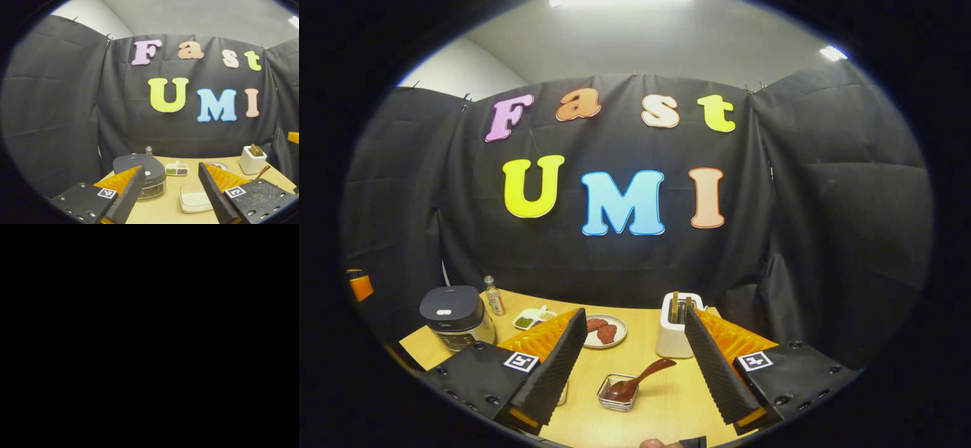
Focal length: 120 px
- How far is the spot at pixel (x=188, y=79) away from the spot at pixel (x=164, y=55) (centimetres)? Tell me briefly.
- Straight line: 35.5cm.
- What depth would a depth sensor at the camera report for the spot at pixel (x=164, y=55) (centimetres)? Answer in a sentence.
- It's about 96.0cm away.
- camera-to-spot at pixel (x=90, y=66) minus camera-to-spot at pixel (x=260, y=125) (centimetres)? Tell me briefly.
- 31.3cm.
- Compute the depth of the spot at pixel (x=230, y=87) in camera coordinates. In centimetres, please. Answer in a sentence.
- That's 78.0cm.
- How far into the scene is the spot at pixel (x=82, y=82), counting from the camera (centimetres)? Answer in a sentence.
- That's 93.6cm.
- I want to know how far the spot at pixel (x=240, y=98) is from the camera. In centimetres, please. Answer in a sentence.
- It's about 75.3cm away.
